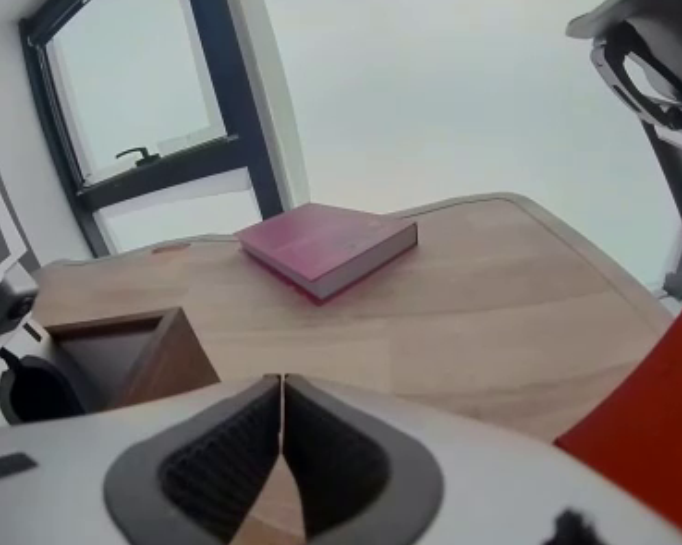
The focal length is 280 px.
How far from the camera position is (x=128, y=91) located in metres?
0.69

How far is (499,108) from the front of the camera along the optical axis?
70.7cm

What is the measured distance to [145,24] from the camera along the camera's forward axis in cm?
56.4

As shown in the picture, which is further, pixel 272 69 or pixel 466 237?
pixel 272 69

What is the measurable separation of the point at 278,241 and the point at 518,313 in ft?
0.94

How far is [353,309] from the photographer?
0.892 ft

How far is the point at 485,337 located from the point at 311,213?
0.32 m

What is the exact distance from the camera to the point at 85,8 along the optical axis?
1.565 ft

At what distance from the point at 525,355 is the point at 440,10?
0.87 meters

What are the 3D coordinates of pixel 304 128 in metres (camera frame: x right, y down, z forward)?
(-0.100, -0.436, 0.771)

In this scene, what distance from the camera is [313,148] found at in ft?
2.63

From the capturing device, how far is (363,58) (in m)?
0.66

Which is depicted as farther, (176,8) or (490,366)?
(176,8)

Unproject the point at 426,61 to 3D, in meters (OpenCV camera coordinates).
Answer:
(0.263, -0.572, 0.656)

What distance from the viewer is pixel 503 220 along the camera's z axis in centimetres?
37.4

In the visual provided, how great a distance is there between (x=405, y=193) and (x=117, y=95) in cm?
110.3

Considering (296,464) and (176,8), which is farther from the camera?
(176,8)

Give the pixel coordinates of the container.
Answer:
[124, 351]
